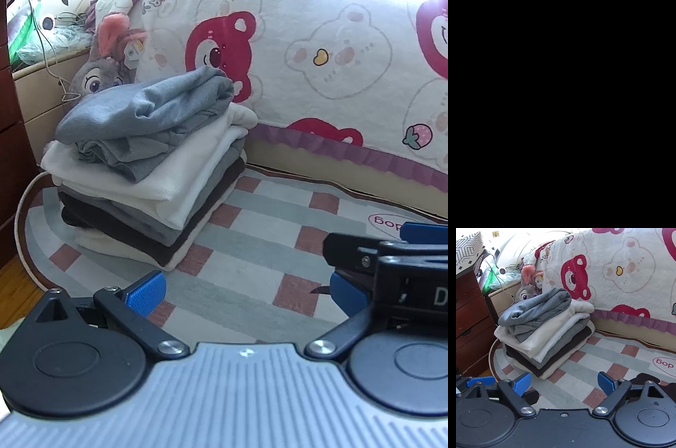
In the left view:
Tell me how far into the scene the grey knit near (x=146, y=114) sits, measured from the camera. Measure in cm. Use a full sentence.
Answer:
Measured from the camera, the grey knit near (x=146, y=114) is 26.5 cm away.
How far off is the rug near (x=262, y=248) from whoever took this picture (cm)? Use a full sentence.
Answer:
From the viewpoint of this photo, the rug near (x=262, y=248) is 47.4 cm away.
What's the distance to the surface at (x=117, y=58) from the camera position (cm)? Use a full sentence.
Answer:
The surface at (x=117, y=58) appears at a camera distance of 60.9 cm.
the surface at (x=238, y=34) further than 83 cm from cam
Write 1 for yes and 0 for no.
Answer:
0
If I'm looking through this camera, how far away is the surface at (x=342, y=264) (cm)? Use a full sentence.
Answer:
The camera is separated from the surface at (x=342, y=264) by 11.9 cm.
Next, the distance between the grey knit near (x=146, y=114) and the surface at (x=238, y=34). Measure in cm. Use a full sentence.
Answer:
The Euclidean distance from the grey knit near (x=146, y=114) to the surface at (x=238, y=34) measures 42.6 cm.
